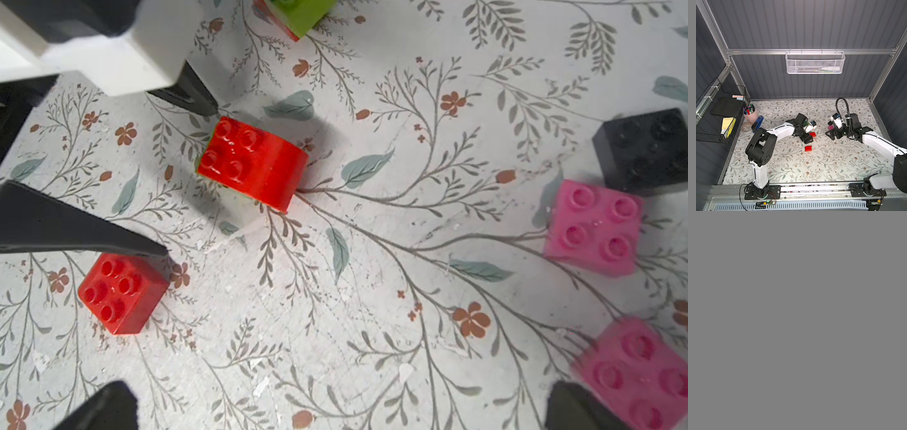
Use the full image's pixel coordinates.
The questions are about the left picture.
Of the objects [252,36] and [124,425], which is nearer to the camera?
[124,425]

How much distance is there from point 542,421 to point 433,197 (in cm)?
10.4

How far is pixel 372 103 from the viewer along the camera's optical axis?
0.244 m

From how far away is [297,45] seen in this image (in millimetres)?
266

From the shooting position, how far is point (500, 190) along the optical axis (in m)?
0.215

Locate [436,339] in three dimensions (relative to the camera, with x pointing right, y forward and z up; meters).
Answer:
(0.044, 0.210, -0.054)

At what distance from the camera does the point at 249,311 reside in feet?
0.780

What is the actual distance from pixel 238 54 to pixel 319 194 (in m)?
0.112

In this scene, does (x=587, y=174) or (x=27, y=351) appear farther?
(x=27, y=351)

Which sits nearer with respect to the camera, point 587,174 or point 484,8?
point 587,174

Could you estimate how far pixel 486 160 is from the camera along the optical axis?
220 mm

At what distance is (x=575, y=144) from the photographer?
21.0 cm

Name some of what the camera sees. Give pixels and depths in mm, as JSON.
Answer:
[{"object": "black brick", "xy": [648, 152], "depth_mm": 183}, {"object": "square red brick", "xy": [120, 294], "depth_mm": 239}, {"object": "pink brick", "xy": [639, 385], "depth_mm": 168}]

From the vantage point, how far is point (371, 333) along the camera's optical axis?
0.716 feet

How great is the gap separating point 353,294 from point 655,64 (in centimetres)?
18.8

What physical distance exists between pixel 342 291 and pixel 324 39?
0.146m

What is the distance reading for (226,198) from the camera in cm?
25.6

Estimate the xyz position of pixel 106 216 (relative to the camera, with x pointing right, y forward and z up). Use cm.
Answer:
(-15.3, 27.7, 0.1)
